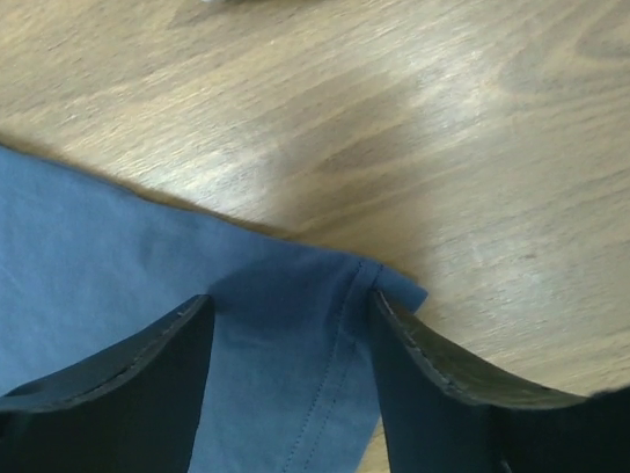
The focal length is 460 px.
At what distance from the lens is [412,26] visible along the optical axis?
13.3 centimetres

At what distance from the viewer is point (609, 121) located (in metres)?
0.13

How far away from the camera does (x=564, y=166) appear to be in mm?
137

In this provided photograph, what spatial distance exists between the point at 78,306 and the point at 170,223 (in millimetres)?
50

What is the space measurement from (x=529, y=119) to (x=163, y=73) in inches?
4.42

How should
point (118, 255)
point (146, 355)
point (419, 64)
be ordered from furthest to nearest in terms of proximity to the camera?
point (118, 255), point (419, 64), point (146, 355)

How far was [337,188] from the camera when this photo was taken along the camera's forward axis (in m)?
0.15

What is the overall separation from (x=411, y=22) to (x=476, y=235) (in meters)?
0.07

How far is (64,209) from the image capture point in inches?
6.21

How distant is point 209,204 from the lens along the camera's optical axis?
15.2 centimetres

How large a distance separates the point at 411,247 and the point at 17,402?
114 mm

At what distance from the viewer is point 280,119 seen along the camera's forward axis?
143 millimetres

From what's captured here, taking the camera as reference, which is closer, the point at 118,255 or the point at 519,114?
the point at 519,114

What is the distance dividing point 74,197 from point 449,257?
0.13 metres

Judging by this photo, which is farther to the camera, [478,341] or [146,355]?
[478,341]

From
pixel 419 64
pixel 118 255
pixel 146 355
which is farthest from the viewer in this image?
pixel 118 255

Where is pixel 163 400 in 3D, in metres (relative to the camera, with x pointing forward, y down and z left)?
(0.097, 0.035, 0.033)

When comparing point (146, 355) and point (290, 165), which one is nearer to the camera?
point (146, 355)

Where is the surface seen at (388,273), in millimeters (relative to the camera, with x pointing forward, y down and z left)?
(148, 12, -24)

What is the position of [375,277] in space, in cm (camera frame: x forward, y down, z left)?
(14.9, 1.3, -2.0)

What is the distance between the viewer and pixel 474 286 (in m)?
0.15

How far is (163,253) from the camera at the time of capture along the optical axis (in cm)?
15.7

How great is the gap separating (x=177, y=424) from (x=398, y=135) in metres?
0.10
